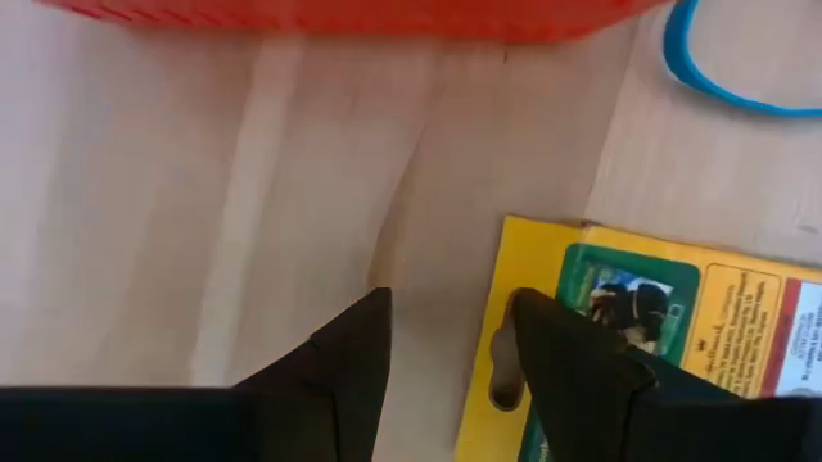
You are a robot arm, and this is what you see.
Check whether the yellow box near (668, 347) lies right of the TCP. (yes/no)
Yes

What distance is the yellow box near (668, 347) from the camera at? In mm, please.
100 millimeters

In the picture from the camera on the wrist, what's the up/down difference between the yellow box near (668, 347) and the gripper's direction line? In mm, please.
Down by 4 millimeters

